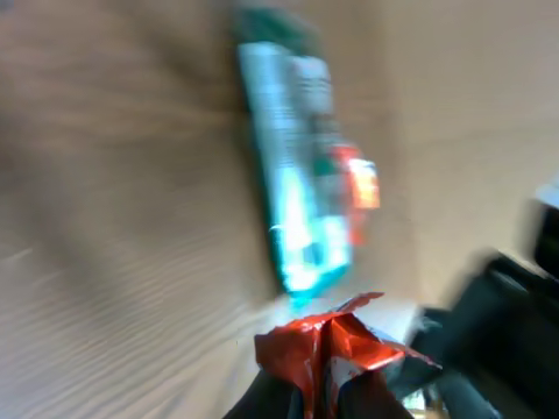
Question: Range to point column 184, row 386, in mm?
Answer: 289

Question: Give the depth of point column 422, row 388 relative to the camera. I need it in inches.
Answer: 7.1

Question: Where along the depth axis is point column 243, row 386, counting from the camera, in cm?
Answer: 34.4

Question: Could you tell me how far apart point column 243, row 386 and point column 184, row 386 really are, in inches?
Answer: 2.9

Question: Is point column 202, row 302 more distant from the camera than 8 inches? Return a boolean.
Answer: True

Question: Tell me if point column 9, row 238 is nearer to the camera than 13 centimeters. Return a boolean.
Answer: False

